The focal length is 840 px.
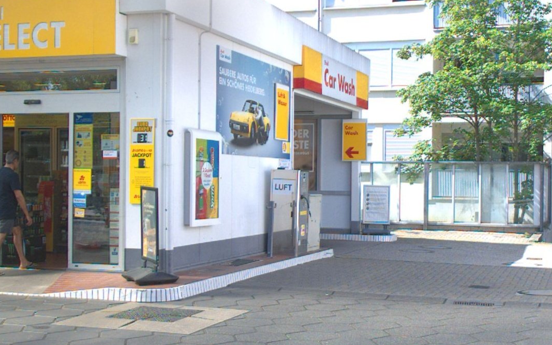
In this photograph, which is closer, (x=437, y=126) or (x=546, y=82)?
(x=546, y=82)

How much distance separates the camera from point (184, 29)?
12.1 m

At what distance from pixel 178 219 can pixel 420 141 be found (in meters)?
15.3

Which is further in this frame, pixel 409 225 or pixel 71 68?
pixel 409 225

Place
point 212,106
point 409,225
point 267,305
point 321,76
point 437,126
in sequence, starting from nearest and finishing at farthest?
point 267,305, point 212,106, point 321,76, point 409,225, point 437,126

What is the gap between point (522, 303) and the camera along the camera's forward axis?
395 inches

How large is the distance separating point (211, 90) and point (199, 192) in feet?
5.26

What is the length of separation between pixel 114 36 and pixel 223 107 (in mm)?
2387

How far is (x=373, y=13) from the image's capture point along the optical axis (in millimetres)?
29220

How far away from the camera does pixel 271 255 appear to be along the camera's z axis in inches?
560

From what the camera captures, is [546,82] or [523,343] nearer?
[523,343]

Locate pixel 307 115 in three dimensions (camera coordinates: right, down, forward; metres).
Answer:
(0.80, -1.37, 21.22)

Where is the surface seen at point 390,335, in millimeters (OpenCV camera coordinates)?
(1092, 1484, 7864)

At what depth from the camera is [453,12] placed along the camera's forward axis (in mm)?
23627

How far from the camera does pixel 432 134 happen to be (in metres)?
28.4

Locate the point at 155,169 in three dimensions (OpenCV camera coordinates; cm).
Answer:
(-161, -4, 1147)

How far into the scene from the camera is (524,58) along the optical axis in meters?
23.3

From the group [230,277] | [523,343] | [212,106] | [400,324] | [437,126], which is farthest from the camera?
[437,126]

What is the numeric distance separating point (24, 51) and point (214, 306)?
4617 millimetres

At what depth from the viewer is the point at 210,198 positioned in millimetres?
12599

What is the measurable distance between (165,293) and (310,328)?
257 centimetres

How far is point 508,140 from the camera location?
28.6 meters

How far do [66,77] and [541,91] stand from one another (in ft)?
58.1
